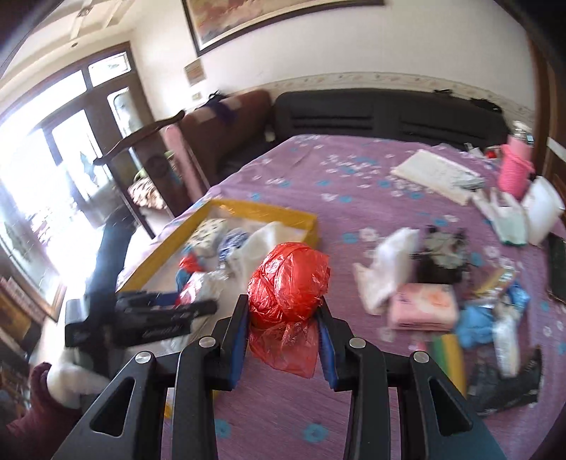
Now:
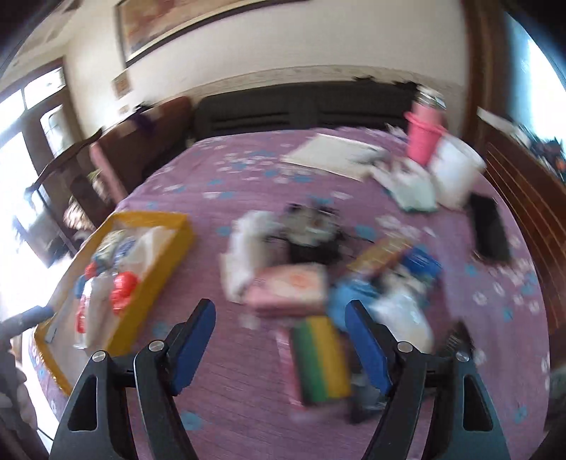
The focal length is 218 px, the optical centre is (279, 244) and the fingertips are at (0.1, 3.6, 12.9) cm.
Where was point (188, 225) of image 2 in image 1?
[315, 227]
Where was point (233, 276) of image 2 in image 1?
[372, 288]
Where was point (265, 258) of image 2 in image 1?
[406, 274]
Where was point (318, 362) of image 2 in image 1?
[448, 375]
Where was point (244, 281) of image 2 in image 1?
[387, 295]
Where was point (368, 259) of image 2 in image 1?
[490, 287]
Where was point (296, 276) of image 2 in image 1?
[433, 295]
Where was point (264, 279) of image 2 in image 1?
[405, 295]
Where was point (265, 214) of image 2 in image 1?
[416, 233]
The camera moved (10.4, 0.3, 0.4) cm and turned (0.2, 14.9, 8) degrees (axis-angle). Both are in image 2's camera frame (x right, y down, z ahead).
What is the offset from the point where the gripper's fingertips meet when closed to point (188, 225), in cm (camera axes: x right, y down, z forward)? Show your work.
Match in image 1: (315, 227)
Lens distortion: too large to triangulate
Depth ≈ 30.4 cm
Right of the camera ≈ -13.6 cm
Down from the camera ≈ -2.8 cm
Offset = (right, down, depth) - fingertips = (-13.6, -2.8, 30.4) - (0.1, 3.6, 12.9) = (-13.7, -6.4, 17.5) cm
Would closing now pinch that exact spot? no
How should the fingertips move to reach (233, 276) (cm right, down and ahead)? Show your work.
Match in image 1: (372, 288)
Lens distortion: too large to triangulate
Depth ≈ 24.7 cm
Right of the camera ≈ -5.4 cm
Down from the camera ≈ 3.8 cm
Offset = (right, down, depth) - fingertips = (-5.4, 3.8, 24.7) - (0.1, 3.6, 12.9) = (-5.5, 0.2, 11.8) cm
Would closing now pinch that exact spot? no
